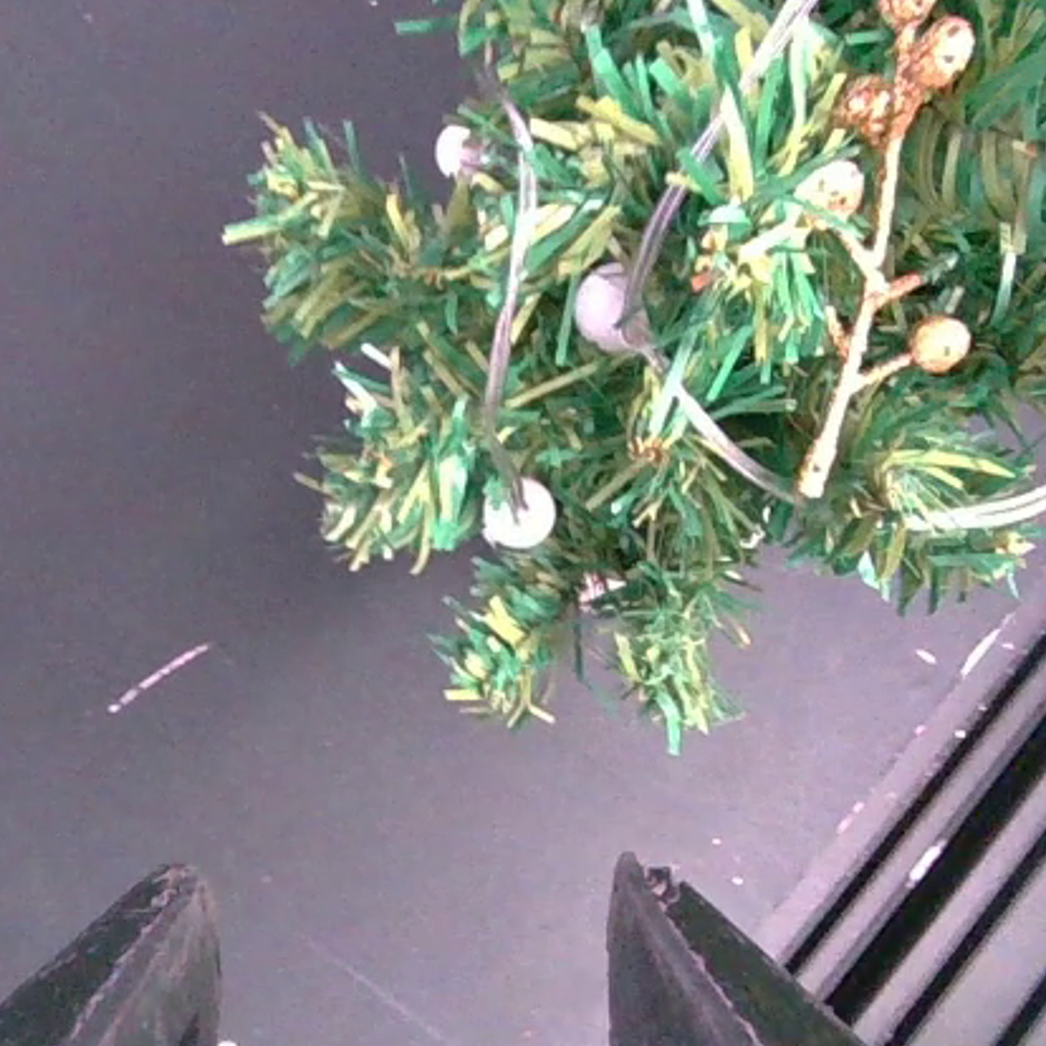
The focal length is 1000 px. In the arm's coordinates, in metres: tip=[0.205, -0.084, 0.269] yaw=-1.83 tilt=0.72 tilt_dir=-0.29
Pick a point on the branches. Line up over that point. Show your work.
Branches: at (713, 342)
Where the gripper would land: (404, 871)
Gap right in the picture ~ 0.042 m
Gap up in the picture ~ 0.075 m
Picture right, in the arm's axes = (cos(yaw), sin(yaw)) = (cos(-1.83), sin(-1.83)) = (-0.256, -0.967)
Picture up, in the arm's axes = (-sin(yaw), cos(yaw)) = (0.967, -0.256)
Move = gap right * picture right + gap up * picture up = 0.042 * (-0.256, -0.967) + 0.075 * (0.967, -0.256) = (0.062, -0.060) m
Target = tip + move = (0.205, -0.084) + (0.062, -0.060) = (0.267, -0.144) m
Distance to move = sqrt(0.062**2 + (-0.060)**2) = 0.086 m
Lined up already (within 0.02 m)? 0.086 >= 0.02, so no
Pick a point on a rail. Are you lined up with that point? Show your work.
Rail: at (1042, 799)
Where the gripper would land: (404, 871)
Gap right in the picture ~ 0.234 m
Gap up in the picture ~ 0.025 m
Picture right, in the arm's axes = (cos(yaw), sin(yaw)) = (cos(-1.83), sin(-1.83)) = (-0.256, -0.967)
Picture up, in the arm's axes = (-sin(yaw), cos(yaw)) = (0.967, -0.256)
Move = gap right * picture right + gap up * picture up = 0.234 * (-0.256, -0.967) + 0.025 * (0.967, -0.256) = (-0.036, -0.233) m
Target = tip + move = (0.205, -0.084) + (-0.036, -0.233) = (0.169, -0.317) m
Distance to move = sqrt((-0.036)**2 + (-0.233)**2) = 0.236 m
Lined up (within 0.02 m)? 0.236 >= 0.02, so no
